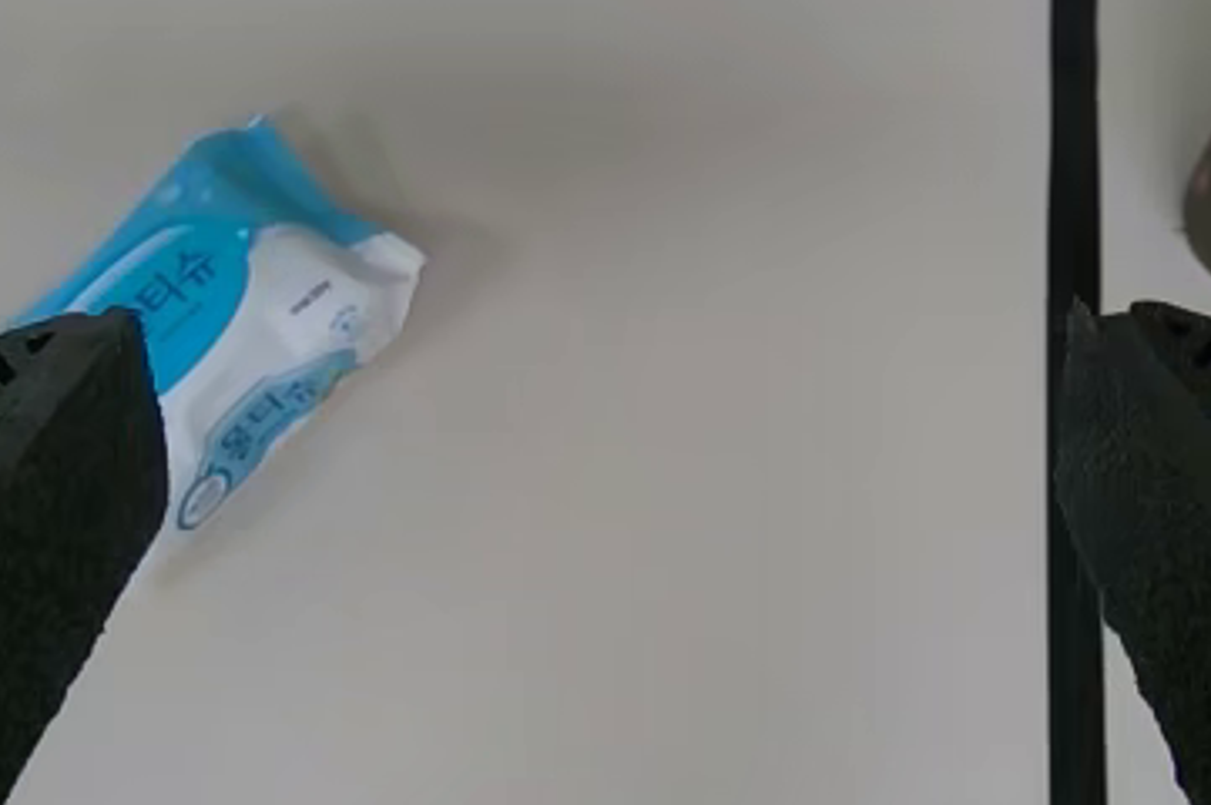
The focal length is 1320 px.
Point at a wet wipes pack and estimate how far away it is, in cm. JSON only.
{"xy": [259, 286], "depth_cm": 39.9}
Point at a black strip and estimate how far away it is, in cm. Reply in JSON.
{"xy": [1075, 162], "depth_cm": 48.4}
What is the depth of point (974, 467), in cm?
43.9
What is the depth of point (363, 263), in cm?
42.4
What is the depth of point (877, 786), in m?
0.40
